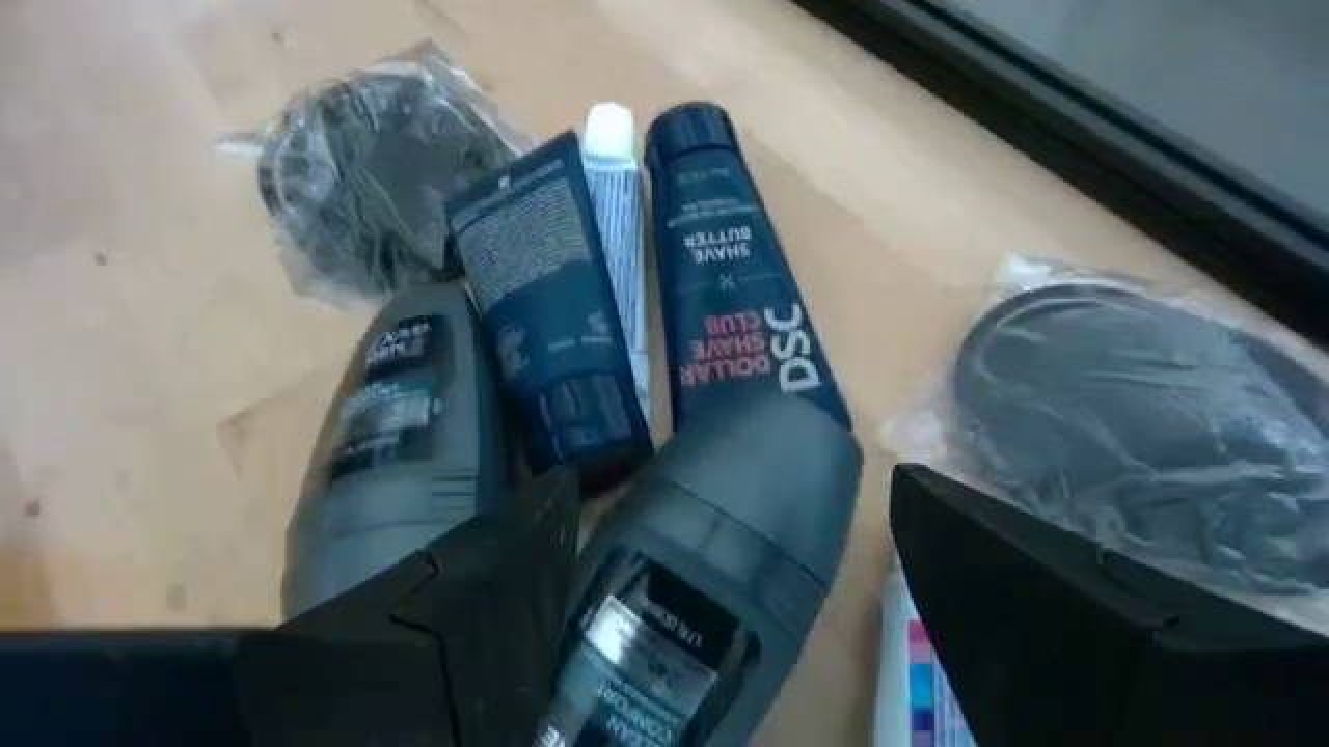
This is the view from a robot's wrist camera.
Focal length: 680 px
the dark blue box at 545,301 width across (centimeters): 3.2
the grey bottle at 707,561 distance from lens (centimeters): 11.9
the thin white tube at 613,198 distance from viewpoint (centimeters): 19.4
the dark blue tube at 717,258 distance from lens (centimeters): 18.3
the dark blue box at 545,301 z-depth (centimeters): 16.3
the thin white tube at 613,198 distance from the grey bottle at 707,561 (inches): 4.5
